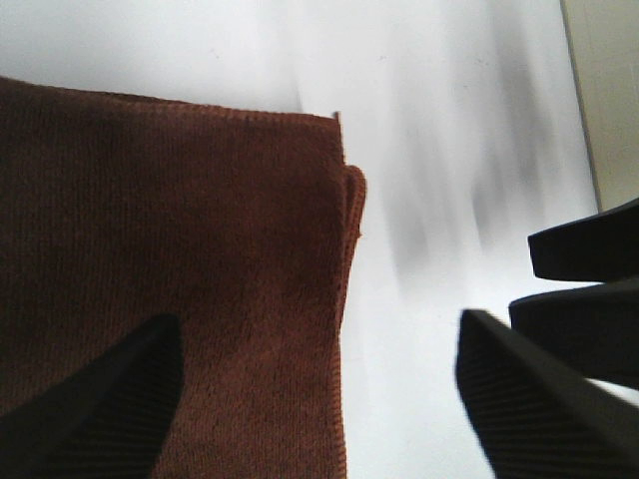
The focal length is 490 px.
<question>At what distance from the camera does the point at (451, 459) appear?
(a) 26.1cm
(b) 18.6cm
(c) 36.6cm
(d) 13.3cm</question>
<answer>(a)</answer>
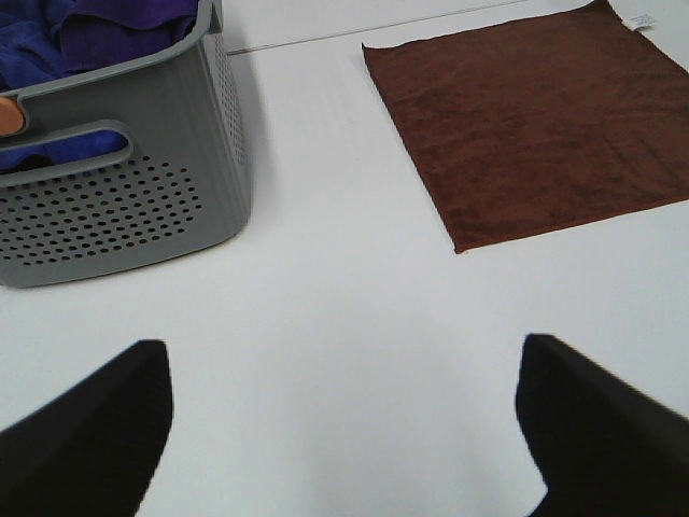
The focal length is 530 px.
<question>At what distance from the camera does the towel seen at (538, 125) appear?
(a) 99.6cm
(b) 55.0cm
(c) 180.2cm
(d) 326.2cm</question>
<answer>(b)</answer>
